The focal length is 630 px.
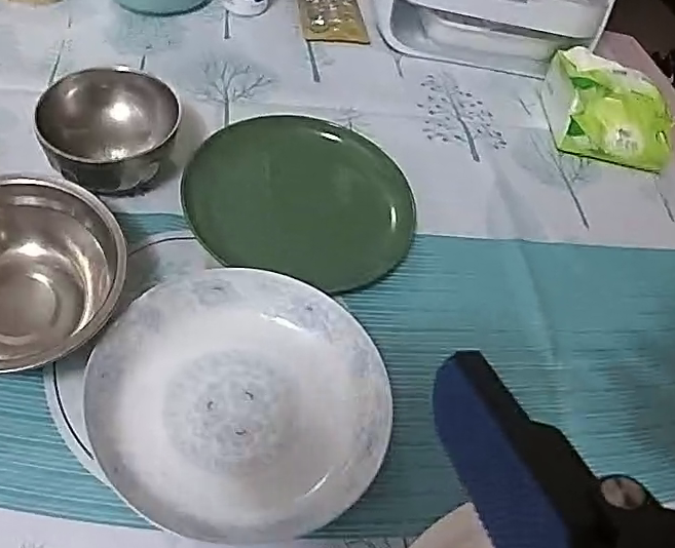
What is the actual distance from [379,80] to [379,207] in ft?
0.60

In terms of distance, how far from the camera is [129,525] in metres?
0.32

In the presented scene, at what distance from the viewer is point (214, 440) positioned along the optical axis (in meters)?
0.36

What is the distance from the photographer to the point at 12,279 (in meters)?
0.39

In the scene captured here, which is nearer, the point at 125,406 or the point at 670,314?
the point at 125,406

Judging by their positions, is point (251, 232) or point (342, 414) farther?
point (251, 232)

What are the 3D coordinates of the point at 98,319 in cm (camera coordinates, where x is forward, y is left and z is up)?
(33.7, 13.3, -2.8)

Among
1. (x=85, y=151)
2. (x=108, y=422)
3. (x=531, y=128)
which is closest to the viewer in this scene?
(x=108, y=422)

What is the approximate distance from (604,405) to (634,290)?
4.76 inches

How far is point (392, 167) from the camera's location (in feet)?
1.65

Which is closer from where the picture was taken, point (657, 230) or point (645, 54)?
point (657, 230)

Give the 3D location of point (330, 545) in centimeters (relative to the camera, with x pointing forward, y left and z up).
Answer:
(34.1, -0.3, -15.6)

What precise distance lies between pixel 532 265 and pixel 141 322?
306 mm

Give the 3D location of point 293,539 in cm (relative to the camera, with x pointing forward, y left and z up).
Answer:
(33.9, 1.8, -15.2)

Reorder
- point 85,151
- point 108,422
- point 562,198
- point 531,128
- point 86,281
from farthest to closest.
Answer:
1. point 531,128
2. point 562,198
3. point 85,151
4. point 86,281
5. point 108,422

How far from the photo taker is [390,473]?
374 millimetres

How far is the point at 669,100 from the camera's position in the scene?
71.1 cm

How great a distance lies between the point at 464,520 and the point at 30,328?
295 mm

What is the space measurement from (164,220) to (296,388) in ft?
0.53

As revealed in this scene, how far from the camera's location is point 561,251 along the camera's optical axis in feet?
1.68

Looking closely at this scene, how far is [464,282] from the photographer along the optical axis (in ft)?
1.55

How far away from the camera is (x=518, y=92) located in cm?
63.7

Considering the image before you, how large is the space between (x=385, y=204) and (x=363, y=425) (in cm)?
18.3
